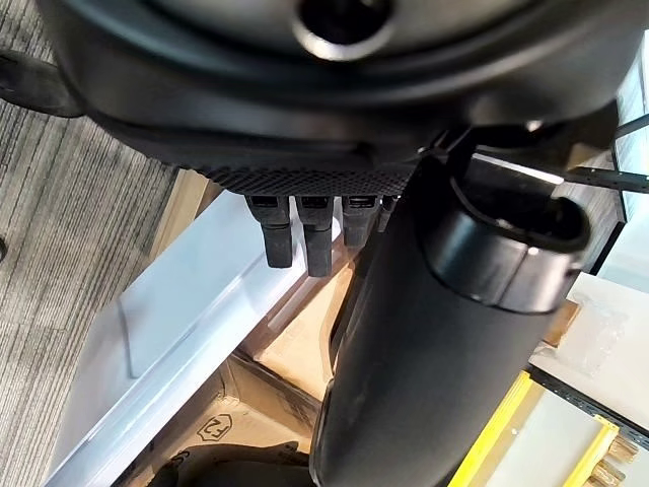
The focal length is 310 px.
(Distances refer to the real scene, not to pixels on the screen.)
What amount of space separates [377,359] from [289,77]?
0.056m

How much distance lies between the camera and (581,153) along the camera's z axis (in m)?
0.051

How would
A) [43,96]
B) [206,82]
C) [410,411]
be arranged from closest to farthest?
[206,82] → [410,411] → [43,96]

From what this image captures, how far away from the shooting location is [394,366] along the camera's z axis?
0.214ft

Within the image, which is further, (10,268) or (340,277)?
(10,268)

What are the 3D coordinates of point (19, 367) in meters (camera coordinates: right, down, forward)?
(-0.570, 0.192, 0.532)

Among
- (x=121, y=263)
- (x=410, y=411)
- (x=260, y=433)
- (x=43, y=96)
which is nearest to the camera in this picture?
(x=410, y=411)

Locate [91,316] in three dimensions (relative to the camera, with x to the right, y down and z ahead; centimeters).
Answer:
(-45.6, 10.4, 55.8)

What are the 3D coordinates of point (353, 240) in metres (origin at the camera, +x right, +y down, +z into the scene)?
(0.007, -0.010, 0.172)

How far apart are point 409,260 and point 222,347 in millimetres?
179

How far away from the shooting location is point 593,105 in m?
0.044

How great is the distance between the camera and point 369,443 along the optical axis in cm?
7.7

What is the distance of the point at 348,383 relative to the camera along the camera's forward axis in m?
0.076

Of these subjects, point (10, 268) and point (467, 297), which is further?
point (10, 268)

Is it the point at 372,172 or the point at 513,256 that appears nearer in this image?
the point at 513,256

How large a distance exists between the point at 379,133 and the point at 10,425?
86.7 centimetres

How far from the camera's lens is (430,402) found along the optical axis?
2.59 inches

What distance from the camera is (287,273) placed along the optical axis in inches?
8.27

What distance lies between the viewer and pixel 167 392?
190 millimetres

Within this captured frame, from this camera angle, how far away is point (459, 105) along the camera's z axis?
45 millimetres

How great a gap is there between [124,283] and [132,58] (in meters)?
0.646

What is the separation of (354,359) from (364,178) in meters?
0.045

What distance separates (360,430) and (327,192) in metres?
0.065
